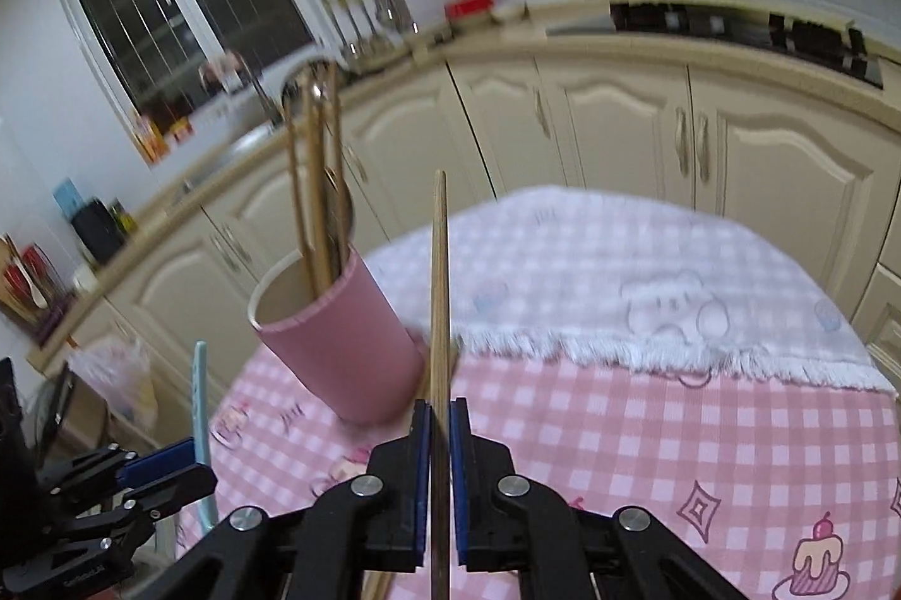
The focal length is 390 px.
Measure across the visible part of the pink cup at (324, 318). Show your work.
Real size ≈ 13.7 cm
Opposite edges: (285, 260), (391, 419)
Apparent size = √((391 - 285)² + (419 - 260)²) = 191 px
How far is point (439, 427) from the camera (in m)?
0.115
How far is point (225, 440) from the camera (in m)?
0.316
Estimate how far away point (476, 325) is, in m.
0.302
